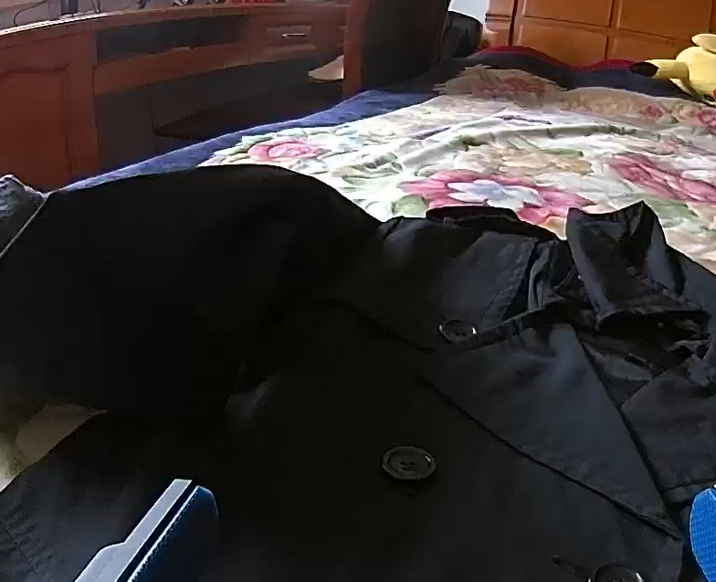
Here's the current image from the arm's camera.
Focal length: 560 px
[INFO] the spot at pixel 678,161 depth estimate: 0.860m
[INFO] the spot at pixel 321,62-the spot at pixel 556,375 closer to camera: the spot at pixel 556,375
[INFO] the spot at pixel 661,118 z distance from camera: 1.159m
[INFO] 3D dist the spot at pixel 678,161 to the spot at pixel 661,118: 0.384m
